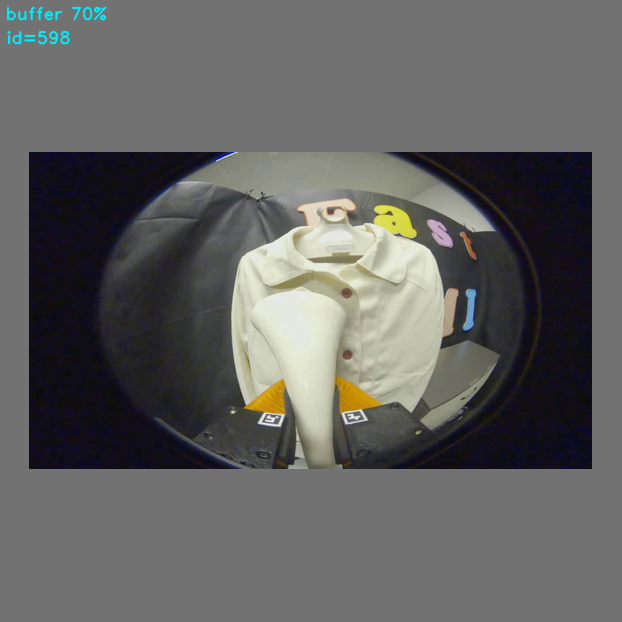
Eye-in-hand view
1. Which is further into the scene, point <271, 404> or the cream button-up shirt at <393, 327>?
The cream button-up shirt at <393, 327> sits farther back.
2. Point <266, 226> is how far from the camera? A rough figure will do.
Roughly 0.54 m.
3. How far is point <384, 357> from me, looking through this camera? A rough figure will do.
Maybe 0.20 m.
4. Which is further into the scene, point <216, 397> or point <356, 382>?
Point <216, 397> is further away.
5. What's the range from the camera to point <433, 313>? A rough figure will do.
Estimated at 0.19 m.
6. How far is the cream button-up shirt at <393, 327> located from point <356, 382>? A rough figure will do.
Straight line: 0.12 m.
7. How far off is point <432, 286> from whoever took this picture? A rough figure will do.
Its depth is about 0.19 m.
